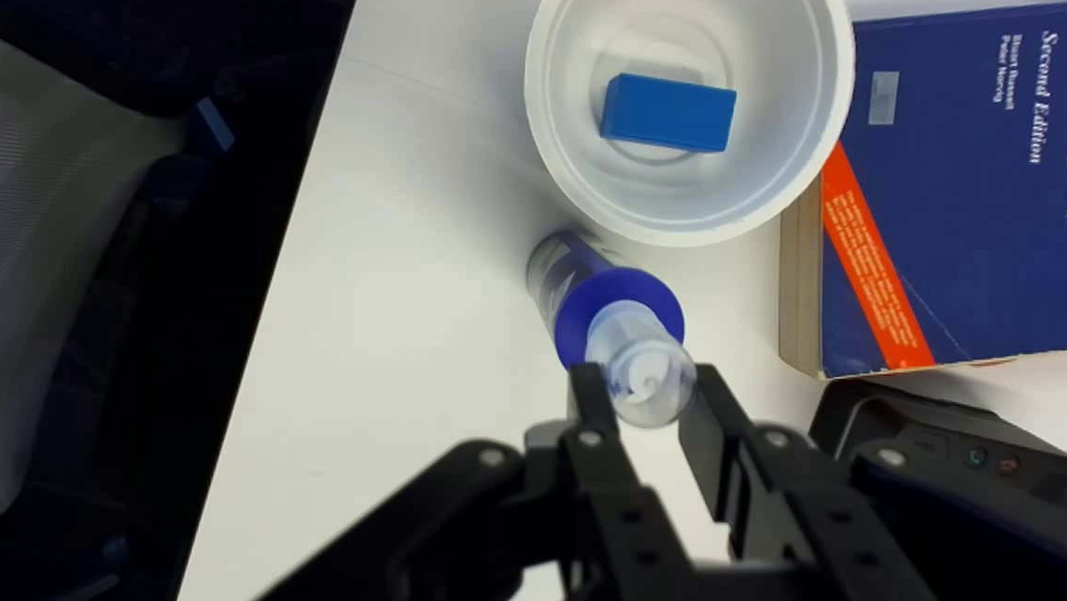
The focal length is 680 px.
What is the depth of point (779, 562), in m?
0.103
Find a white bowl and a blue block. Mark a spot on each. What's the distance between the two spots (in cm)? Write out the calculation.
White bowl: pixel (761, 45), depth ≈ 35.6 cm
Blue block: pixel (666, 113), depth ≈ 34.4 cm
Difference across the image ≈ 6.5 cm
Depth difference = 35.6 - 34.4 = 1.2 cm
Total distance = √(difference across the image² + depth difference²) = √(6.5² + 1.2²) = 6.6 cm
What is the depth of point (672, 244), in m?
0.341
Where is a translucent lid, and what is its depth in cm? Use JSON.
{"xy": [649, 370], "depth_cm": 16.9}
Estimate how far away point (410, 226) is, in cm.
38.5
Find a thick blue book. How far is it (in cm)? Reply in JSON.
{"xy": [944, 239], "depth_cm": 36.3}
